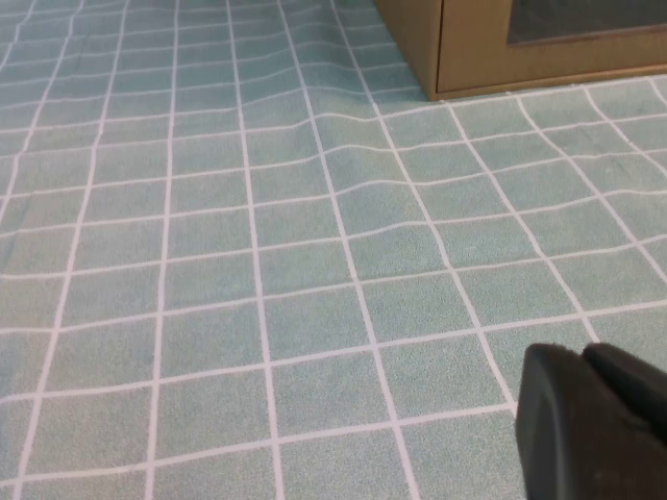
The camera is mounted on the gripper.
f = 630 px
**Question:** How far does the camera sit from the point at 504,306?
**Answer:** 29 centimetres.

**Question:** Now find how far the point at 537,176 is from the point at 504,306.
**Answer:** 10 centimetres.

**Question:** Q: distance between the point at 244,67 and the point at 80,356?
**Answer:** 27 centimetres.

